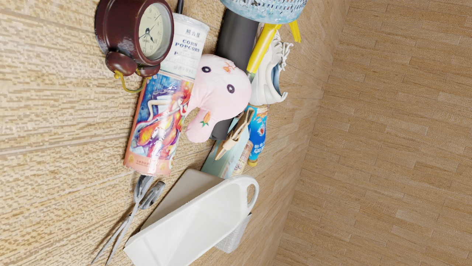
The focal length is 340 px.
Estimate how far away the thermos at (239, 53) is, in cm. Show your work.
Edge pixels: (242, 16), (211, 139)
True span across the line of sight ≈ 24.1 cm
Span in pixels = √((242 − 211)² + (139 − 16)²) = 127 px
Depth = focal length × true span / span in pixels = 340 × 24.1 / 127 = 64.5 cm
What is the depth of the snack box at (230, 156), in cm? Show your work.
Edge pixels: (246, 127), (221, 178)
True span across the line of sight ≈ 13.6 cm
Span in pixels = √((246 − 221)² + (178 − 127)²) = 57 px
Depth = focal length × true span / span in pixels = 340 × 13.6 / 57 = 81.1 cm
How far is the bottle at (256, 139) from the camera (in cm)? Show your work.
Edge pixels: (256, 106), (255, 166)
True span across the line of sight ≈ 16.9 cm
Span in pixels = √((256 − 255)² + (166 − 106)²) = 60 px
Depth = focal length × true span / span in pixels = 340 × 16.9 / 60 = 95.8 cm
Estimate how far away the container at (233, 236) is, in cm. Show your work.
Edge pixels: (215, 247), (251, 213)
True span across the line of sight ≈ 14.1 cm
Span in pixels = √((251 − 215)² + (247 − 213)²) = 50 px
Depth = focal length × true span / span in pixels = 340 × 14.1 / 50 = 95.9 cm
